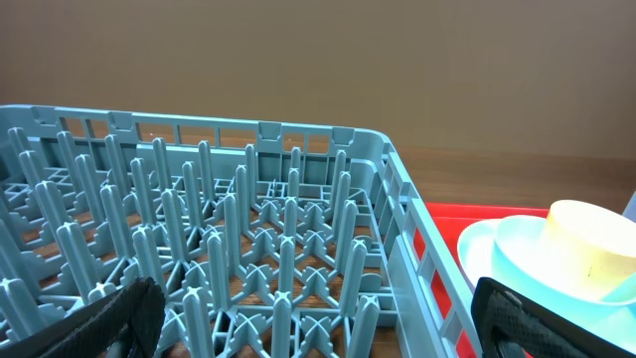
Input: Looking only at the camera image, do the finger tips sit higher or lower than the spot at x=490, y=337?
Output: The finger tips are higher in the camera image.
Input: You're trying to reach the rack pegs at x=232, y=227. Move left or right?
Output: From what I can see, left.
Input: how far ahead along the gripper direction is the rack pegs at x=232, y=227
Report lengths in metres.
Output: Approx. 0.172 metres.
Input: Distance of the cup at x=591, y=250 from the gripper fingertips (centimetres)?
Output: roughly 27.6 centimetres
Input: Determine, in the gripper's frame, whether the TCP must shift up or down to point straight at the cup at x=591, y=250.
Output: It's down.
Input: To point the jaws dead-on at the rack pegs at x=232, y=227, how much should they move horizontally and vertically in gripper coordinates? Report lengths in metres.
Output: Go 0.078 metres left and 0.094 metres down.
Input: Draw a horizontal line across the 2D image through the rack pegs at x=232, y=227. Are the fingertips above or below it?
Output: The fingertips appear below the rack pegs at x=232, y=227 in the 2D image.
